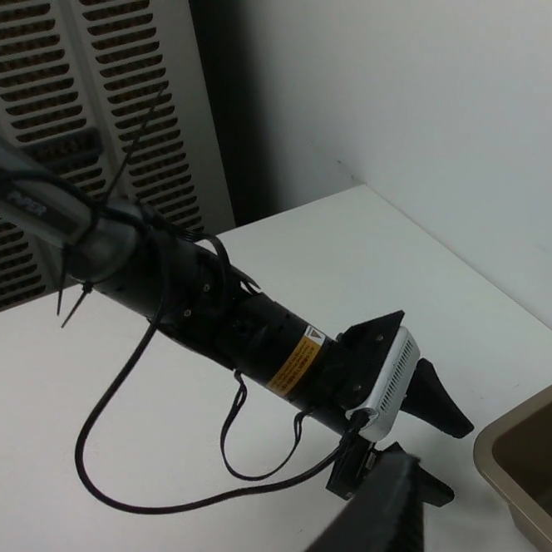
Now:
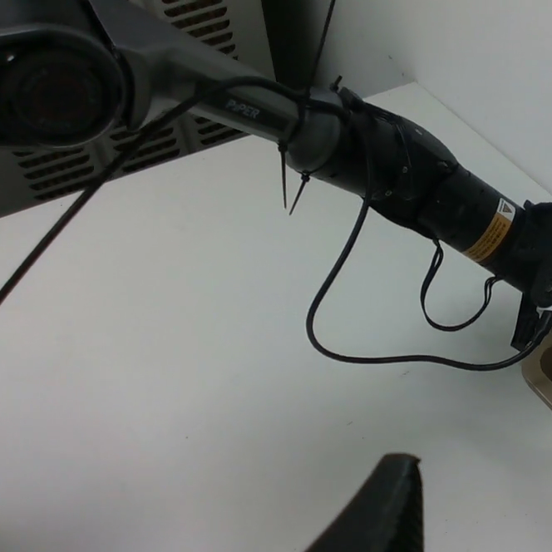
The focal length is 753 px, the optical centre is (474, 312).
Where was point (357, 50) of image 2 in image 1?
[307, 154]
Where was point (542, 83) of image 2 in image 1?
[485, 183]
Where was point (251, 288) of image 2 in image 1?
[202, 391]
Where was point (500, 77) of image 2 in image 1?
[446, 178]
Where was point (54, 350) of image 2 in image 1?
out of view
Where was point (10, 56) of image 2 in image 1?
moved
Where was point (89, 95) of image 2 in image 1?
moved
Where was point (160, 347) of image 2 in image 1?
[106, 455]
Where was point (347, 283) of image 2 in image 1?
hidden
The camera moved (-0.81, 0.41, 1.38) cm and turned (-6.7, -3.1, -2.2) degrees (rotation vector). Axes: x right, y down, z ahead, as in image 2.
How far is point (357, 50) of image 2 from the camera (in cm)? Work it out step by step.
In image 1: (307, 154)
Lens distortion: small
Corrected for the turn = (307, 154) rotated by (6.7, 3.1, 2.2) degrees = (353, 56)
Disparity in y = 56 - 50 = 6 px, too small to triangulate
Depth ≈ 110.1 cm
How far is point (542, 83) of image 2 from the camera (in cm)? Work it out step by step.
In image 1: (485, 183)
Lens distortion: small
Corrected for the turn = (485, 183) rotated by (6.7, 3.1, 2.2) degrees = (534, 91)
Disparity in x = 534 - 542 = -8 px, too small to triangulate
Depth ≈ 77.6 cm
